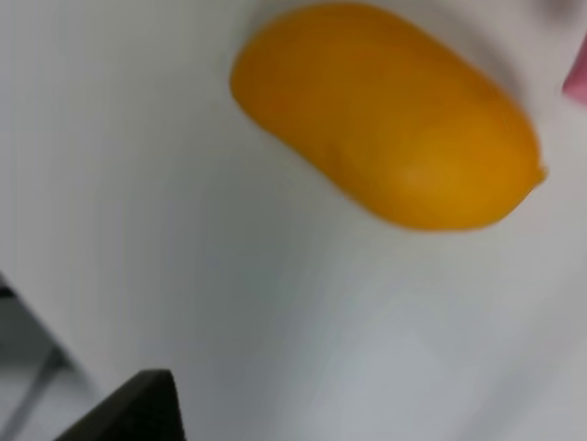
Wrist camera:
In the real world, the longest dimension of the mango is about 12.4 cm.
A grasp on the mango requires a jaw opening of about 6.9 cm.
